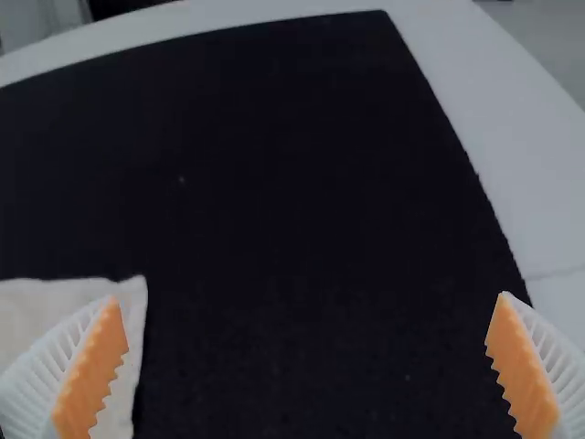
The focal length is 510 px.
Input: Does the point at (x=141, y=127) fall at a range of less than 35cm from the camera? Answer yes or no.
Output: no
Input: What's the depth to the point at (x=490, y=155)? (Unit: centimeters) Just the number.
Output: 43.0
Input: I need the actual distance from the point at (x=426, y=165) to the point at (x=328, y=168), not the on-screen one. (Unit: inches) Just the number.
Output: 3.3
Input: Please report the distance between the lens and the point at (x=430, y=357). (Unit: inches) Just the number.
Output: 11.4
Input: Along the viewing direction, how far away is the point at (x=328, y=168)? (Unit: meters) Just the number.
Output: 0.430
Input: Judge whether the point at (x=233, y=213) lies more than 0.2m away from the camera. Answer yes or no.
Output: yes
